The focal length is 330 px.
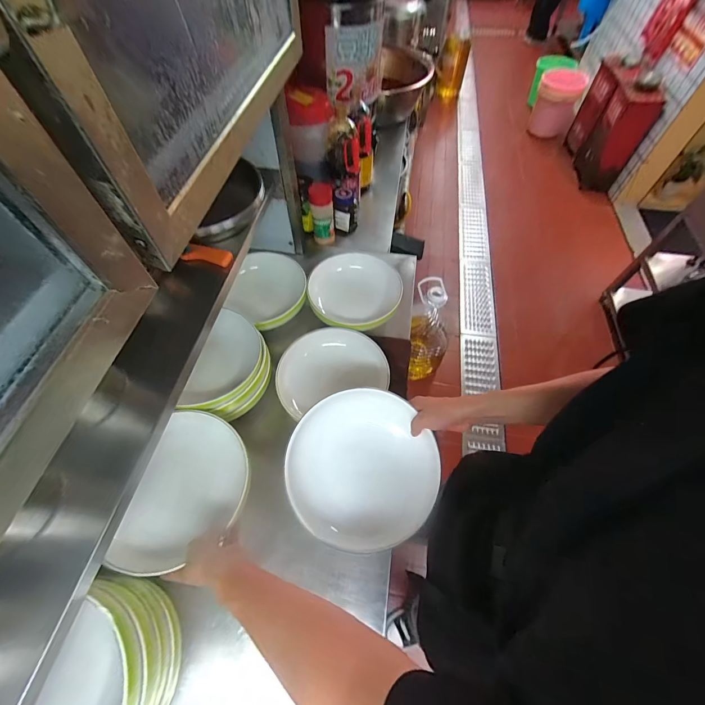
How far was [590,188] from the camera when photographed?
2206 mm

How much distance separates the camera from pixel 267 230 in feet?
3.125

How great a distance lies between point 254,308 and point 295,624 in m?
0.697

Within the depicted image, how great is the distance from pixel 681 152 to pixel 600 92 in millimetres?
601

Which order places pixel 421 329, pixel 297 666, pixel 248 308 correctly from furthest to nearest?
pixel 421 329, pixel 248 308, pixel 297 666

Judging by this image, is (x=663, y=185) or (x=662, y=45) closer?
(x=662, y=45)

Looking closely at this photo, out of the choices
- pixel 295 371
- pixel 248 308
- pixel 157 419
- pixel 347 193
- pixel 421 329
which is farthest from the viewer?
pixel 421 329

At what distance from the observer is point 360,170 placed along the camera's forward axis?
1.070 meters

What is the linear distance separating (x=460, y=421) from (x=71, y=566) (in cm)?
61.7

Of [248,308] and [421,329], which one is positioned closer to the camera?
[248,308]

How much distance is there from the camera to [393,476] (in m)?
0.539

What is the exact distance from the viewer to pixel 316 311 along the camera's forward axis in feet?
2.629

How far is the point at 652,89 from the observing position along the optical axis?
5.734ft

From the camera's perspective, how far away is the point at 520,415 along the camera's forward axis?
480 millimetres

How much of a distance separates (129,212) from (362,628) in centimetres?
44.0

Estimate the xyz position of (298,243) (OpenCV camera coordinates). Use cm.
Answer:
(-16.2, -32.7, 98.4)

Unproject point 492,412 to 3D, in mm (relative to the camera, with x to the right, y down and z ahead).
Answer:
(209, 90, 489)

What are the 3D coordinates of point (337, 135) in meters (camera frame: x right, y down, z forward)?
(-0.045, -0.649, 0.979)

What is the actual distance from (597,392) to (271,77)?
2.575ft

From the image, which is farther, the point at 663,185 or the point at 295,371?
the point at 663,185

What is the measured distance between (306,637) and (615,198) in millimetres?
2839

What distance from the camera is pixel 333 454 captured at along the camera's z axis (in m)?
0.544

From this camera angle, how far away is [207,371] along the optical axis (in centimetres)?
65.8
